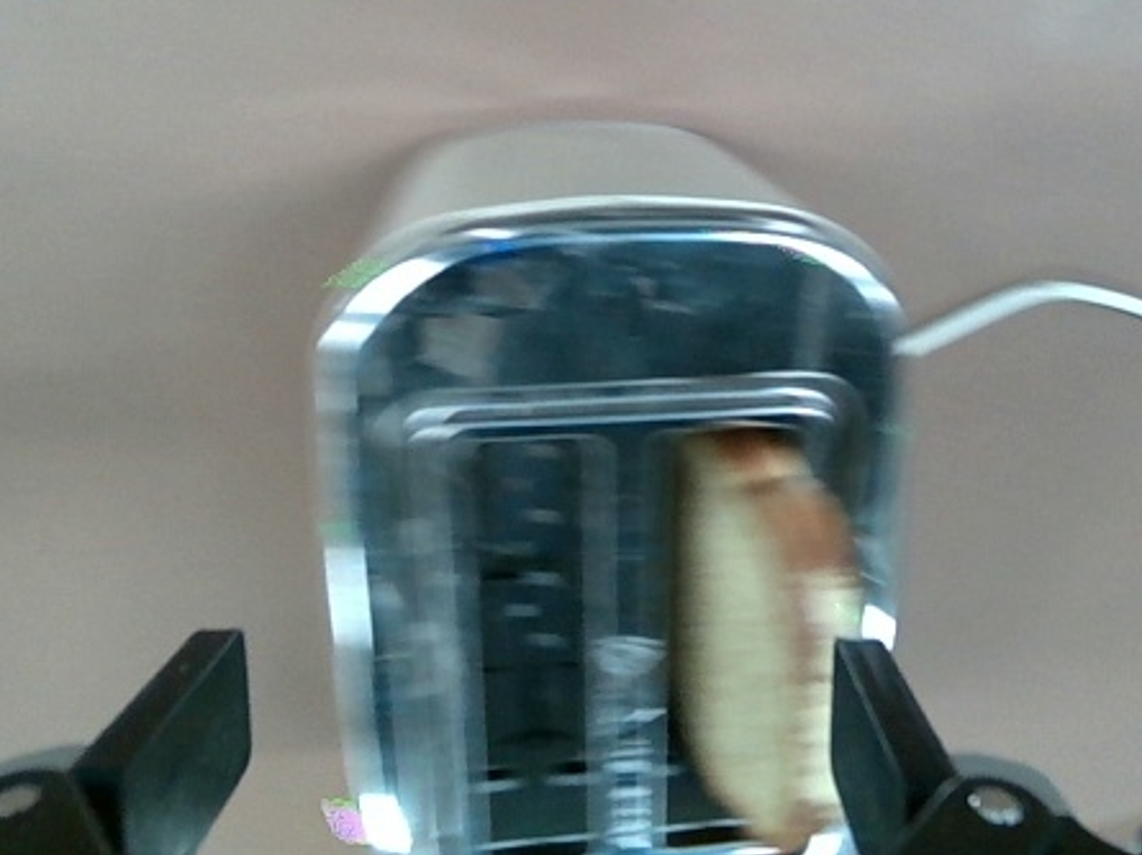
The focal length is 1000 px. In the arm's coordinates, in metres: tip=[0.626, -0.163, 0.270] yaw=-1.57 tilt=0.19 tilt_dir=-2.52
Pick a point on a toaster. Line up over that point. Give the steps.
Toaster: pixel (612, 448)
Spot straight below the gripper: (527, 439)
Offset right in the picture ≈ 0.022 m
Offset up in the picture ≈ -0.005 m
Picture right, in the arm's axes = (cos(yaw), sin(yaw)) = (cos(-1.57), sin(-1.57)) = (0.001, -1.000)
Picture up, in the arm's axes = (-sin(yaw), cos(yaw)) = (1.000, 0.001)
Move = offset right * picture right + offset up * picture up = 0.022 * (0.001, -1.000) + (-0.005) * (1.000, 0.001) = (-0.005, -0.022) m
Goal = tip + move = (0.626, -0.163) + (-0.005, -0.022) = (0.621, -0.185) m
Length of the move = sqrt((-0.005)^2 + (-0.022)^2) = 0.023 m
Lined up before the move (within 0.02 m)? 0.023 >= 0.02, so no
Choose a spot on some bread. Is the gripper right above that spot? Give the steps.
Bread: pixel (760, 640)
Spot straight below the gripper: (527, 439)
Offset right in the picture ≈ 0.056 m
Offset up in the picture ≈ -0.051 m
Picture right, in the arm's axes = (cos(yaw), sin(yaw)) = (cos(-1.57), sin(-1.57)) = (0.001, -1.000)
Picture up, in the arm's axes = (-sin(yaw), cos(yaw)) = (1.000, 0.001)
Move = offset right * picture right + offset up * picture up = 0.056 * (0.001, -1.000) + (-0.051) * (1.000, 0.001) = (-0.051, -0.056) m
Goal = tip + move = (0.626, -0.163) + (-0.051, -0.056) = (0.575, -0.219) m
Length of the move = sqrt((-0.051)^2 + (-0.056)^2) = 0.076 m
Lined up (within 0.02 m)? 0.076 >= 0.02, so no
